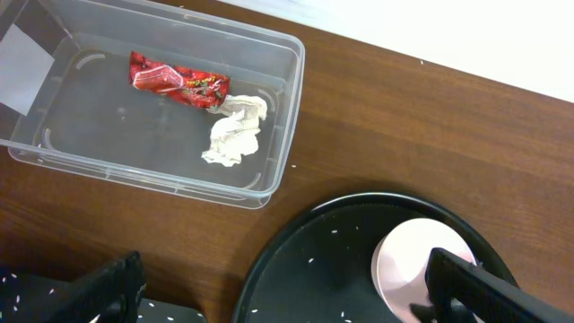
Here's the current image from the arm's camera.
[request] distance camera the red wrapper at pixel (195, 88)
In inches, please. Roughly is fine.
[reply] 15 in
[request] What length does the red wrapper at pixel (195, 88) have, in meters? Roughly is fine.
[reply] 0.13 m
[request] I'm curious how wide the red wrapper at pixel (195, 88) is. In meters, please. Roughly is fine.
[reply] 0.05 m
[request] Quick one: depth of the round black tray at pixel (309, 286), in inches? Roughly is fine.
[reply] 14 in
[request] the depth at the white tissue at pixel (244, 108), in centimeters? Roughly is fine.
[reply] 37 cm
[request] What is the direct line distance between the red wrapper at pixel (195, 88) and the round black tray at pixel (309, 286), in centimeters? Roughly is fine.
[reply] 29 cm
